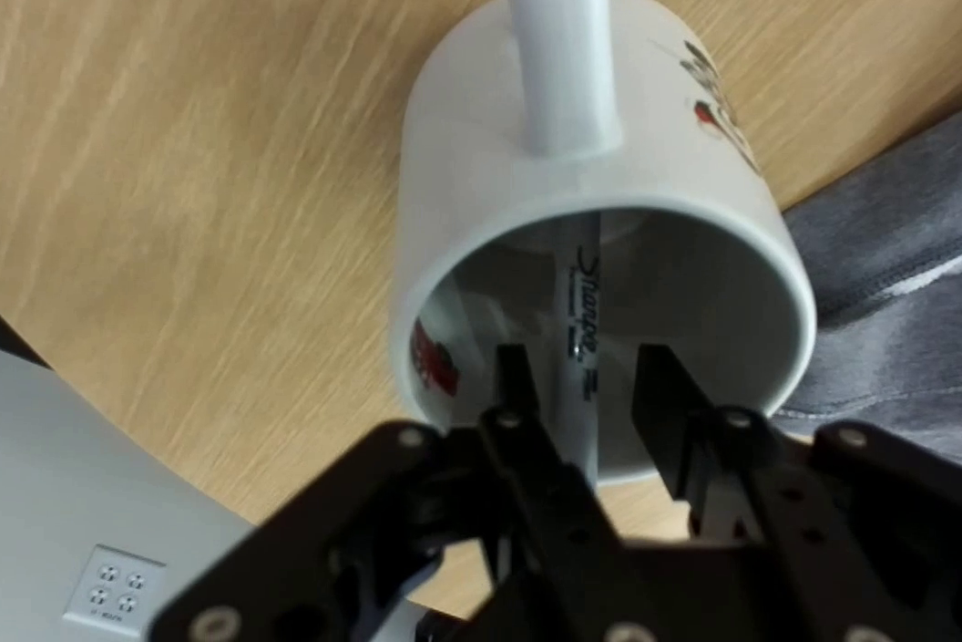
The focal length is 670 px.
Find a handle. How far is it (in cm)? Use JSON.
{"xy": [560, 14], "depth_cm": 10.6}
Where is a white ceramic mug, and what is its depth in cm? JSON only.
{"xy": [568, 116], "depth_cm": 11.6}
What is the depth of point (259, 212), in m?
0.244
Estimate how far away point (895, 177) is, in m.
0.214
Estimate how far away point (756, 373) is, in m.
0.153
